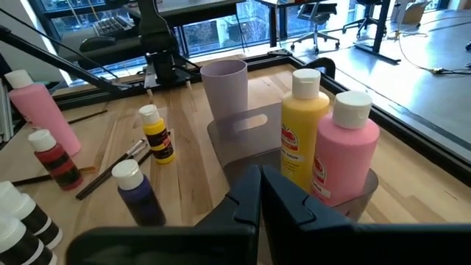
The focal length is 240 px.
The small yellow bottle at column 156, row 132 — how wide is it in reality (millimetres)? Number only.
31

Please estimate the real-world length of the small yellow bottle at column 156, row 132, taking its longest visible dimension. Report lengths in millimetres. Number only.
101

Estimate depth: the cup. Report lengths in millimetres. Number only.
358

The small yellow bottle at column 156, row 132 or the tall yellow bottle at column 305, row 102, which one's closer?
tall yellow bottle

